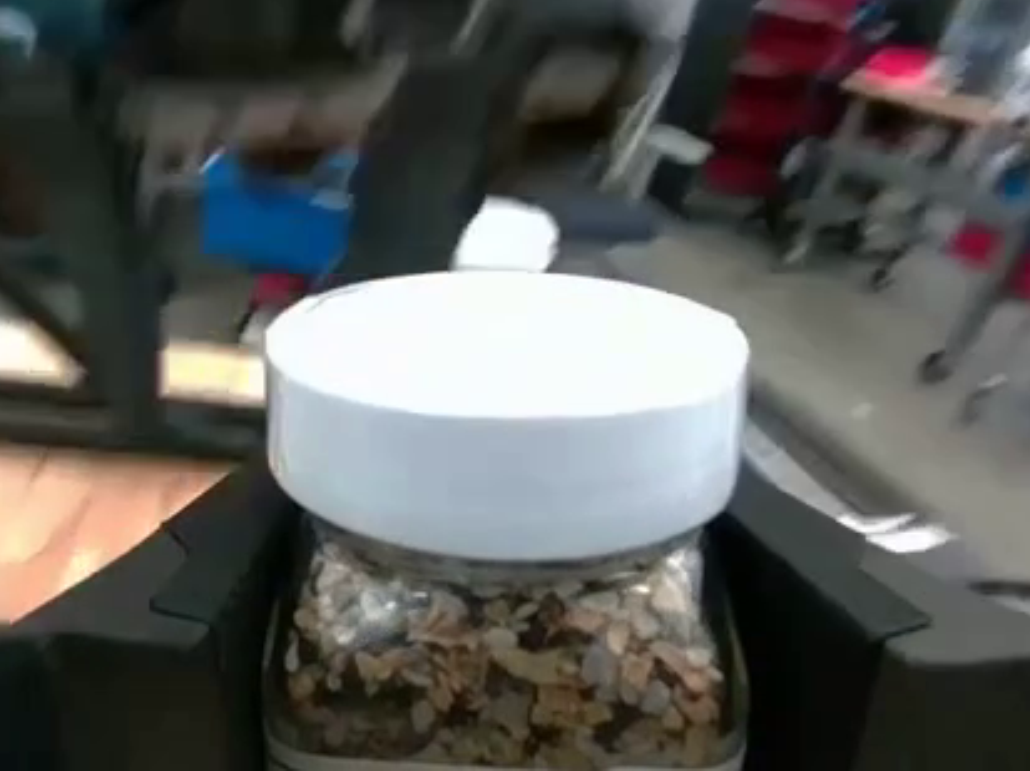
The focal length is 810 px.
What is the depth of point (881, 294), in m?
3.895
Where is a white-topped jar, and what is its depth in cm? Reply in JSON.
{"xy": [511, 406], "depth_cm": 6.2}
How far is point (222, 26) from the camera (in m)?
0.177
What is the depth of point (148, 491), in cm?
57.8
